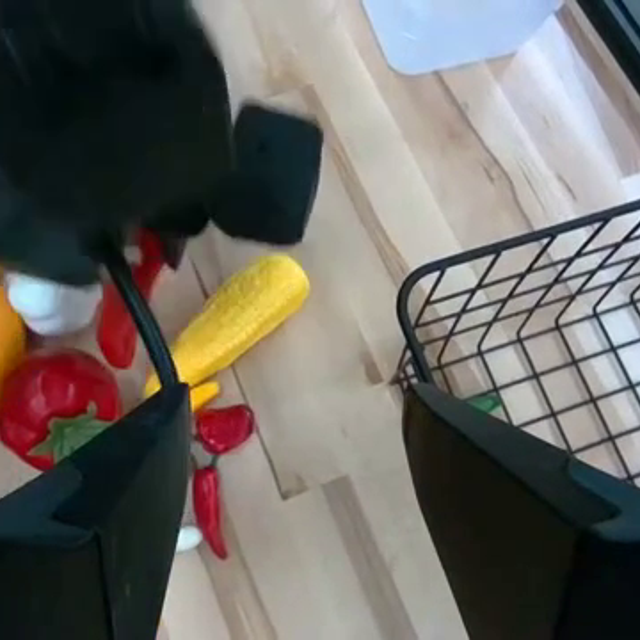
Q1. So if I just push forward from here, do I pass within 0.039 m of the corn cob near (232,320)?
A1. No

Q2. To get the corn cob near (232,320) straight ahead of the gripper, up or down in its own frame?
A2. down

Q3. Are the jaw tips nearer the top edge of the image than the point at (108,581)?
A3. Yes

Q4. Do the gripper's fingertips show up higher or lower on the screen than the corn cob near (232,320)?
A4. Lower

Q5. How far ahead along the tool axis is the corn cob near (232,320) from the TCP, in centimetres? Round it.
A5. 22

